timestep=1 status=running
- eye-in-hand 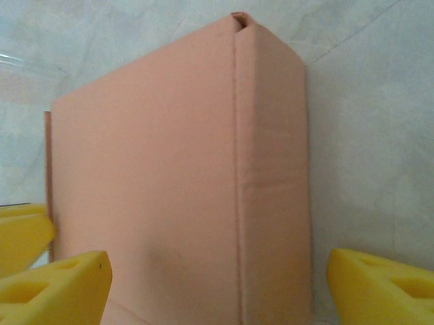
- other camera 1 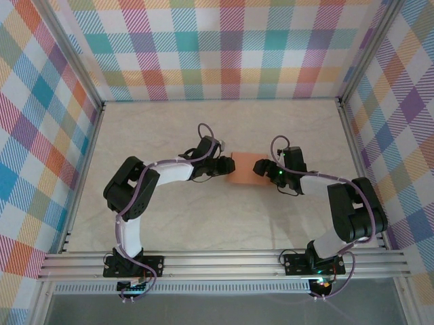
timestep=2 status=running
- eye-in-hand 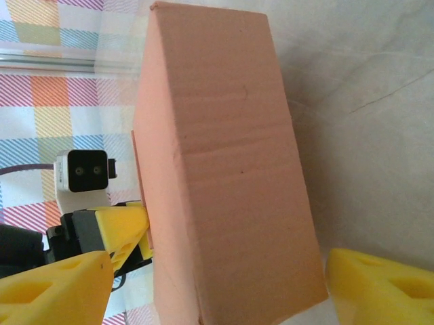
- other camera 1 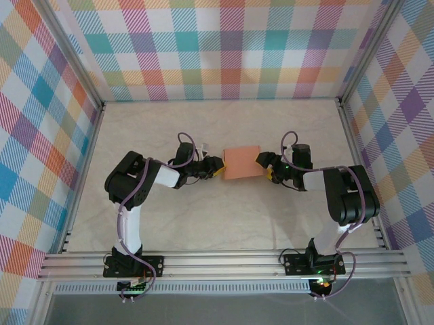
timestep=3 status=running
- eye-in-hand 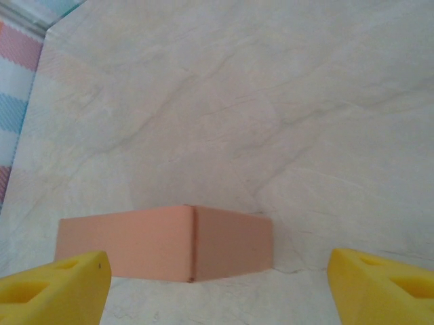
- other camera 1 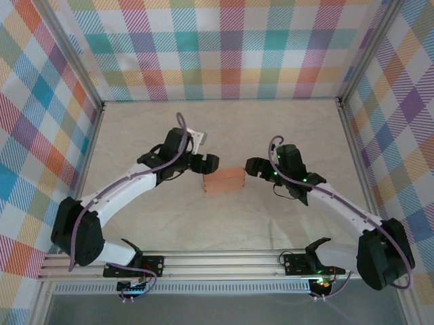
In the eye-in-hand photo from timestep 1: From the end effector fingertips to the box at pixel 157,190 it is 3 centimetres.
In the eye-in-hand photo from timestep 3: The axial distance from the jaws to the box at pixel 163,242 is 5 centimetres.
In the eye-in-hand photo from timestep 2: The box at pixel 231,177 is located 3 centimetres from the end effector's fingertips.
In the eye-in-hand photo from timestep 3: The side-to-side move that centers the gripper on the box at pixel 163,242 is 3 centimetres to the left.
